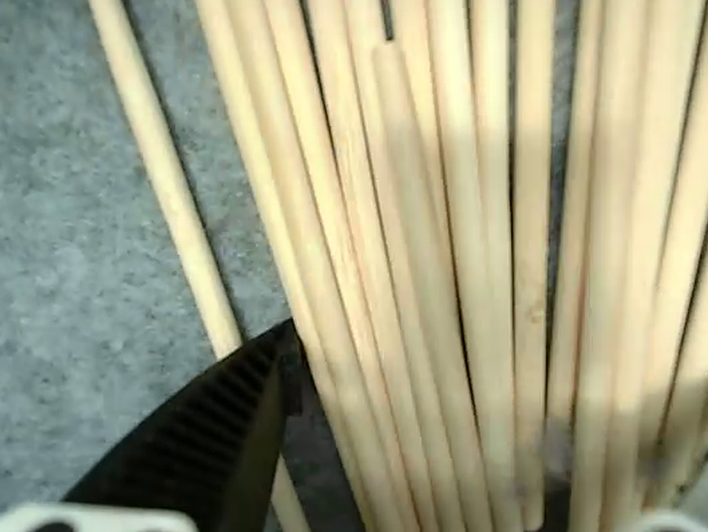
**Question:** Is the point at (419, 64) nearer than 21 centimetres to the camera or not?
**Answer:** Yes

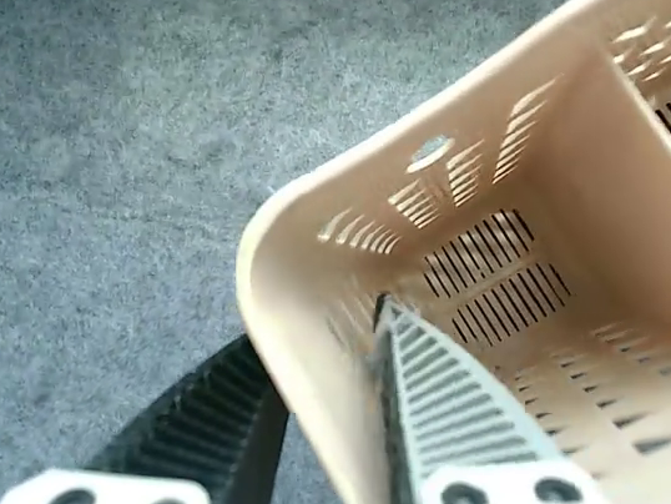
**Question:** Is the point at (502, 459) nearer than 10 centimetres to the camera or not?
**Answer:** Yes

